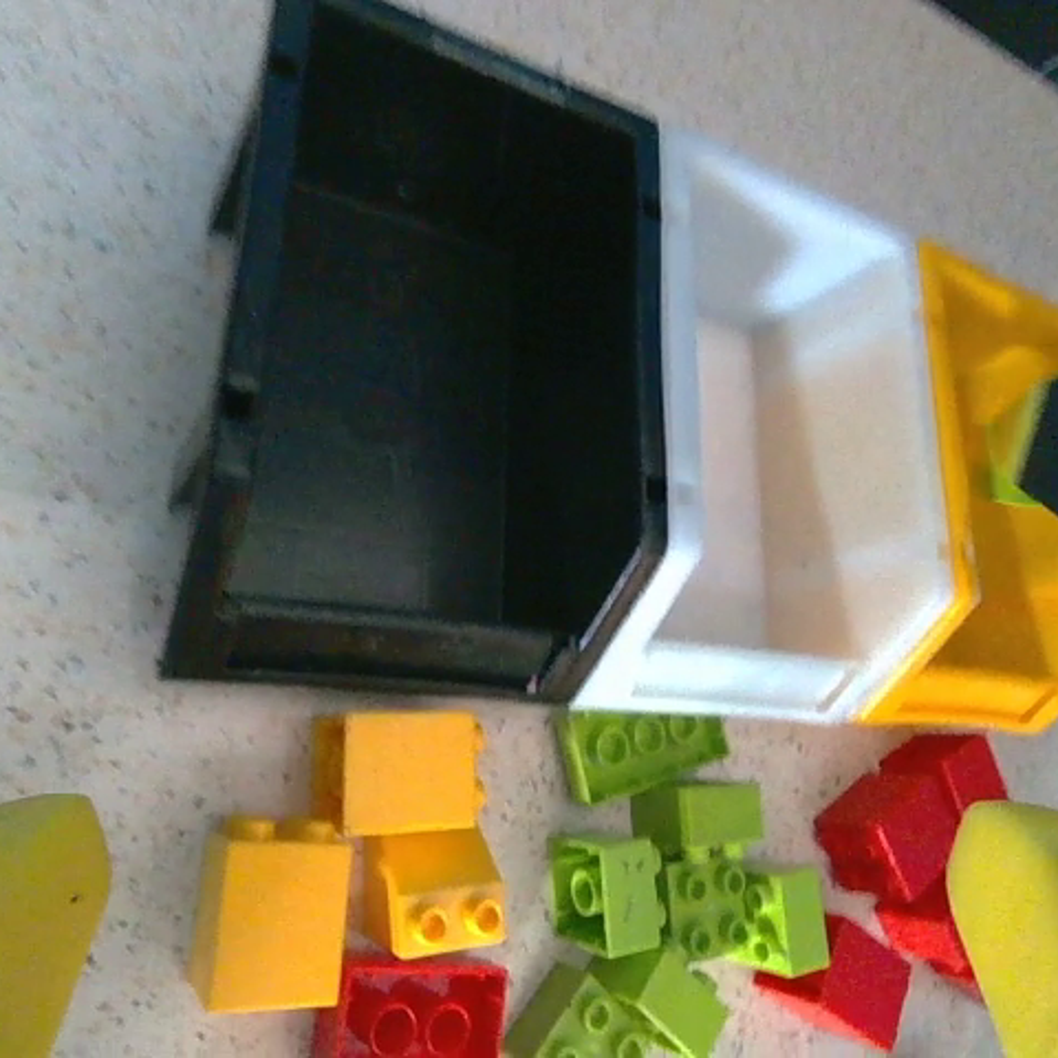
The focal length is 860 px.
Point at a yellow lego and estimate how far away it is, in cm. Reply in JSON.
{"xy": [272, 915], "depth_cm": 20.8}
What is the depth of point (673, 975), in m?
0.26
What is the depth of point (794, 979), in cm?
29.6
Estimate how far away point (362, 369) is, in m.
0.28
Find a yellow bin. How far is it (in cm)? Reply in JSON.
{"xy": [1054, 618], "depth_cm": 36.0}
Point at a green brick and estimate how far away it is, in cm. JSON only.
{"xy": [618, 754], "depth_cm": 29.1}
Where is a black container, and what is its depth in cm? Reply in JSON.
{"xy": [422, 468], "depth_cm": 28.7}
